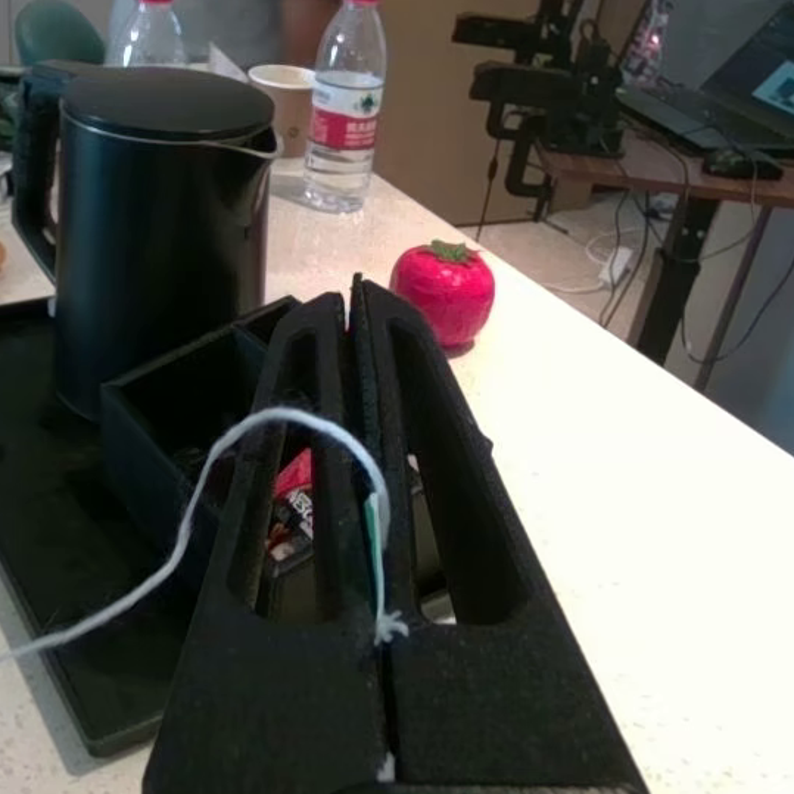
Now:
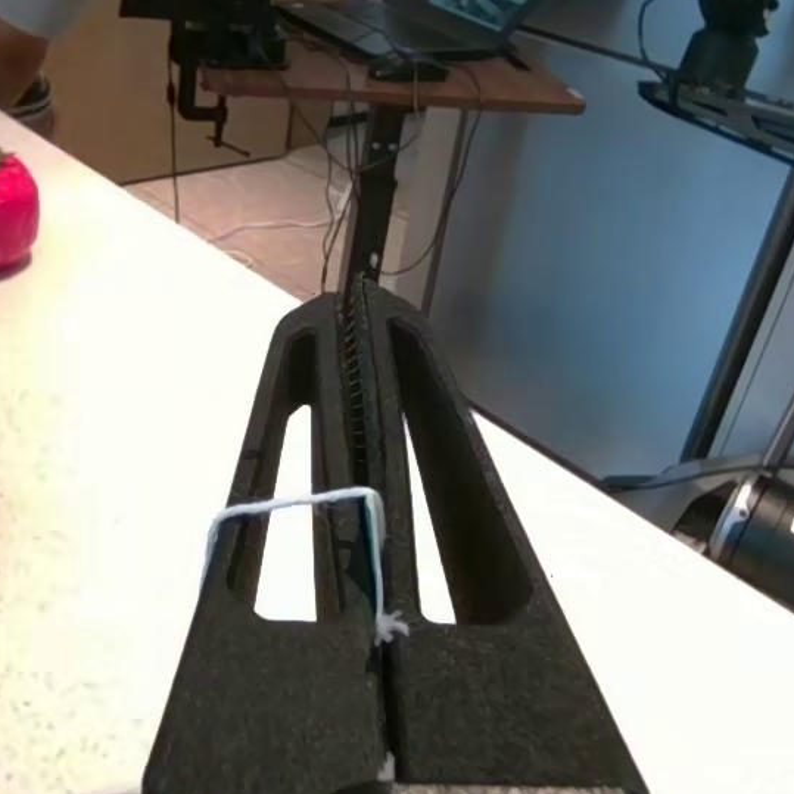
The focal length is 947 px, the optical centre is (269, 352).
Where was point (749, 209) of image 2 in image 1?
out of view
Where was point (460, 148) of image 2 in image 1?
[757, 238]
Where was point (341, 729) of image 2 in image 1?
on the gripper
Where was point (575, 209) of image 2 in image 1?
out of view
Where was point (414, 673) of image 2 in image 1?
on the gripper
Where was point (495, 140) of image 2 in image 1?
out of view
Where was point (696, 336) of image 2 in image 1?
out of view
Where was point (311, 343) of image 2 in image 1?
on the gripper
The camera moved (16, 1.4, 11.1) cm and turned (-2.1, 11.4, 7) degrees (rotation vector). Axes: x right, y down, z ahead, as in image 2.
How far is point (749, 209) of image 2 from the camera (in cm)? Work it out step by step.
Match in image 1: out of view, so can't triangulate
Depth by eye ≈ 135.7 cm
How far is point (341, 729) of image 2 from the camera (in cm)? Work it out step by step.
Match in image 1: it moves with the camera, so can't triangulate
Depth by eye ≈ 6.9 cm
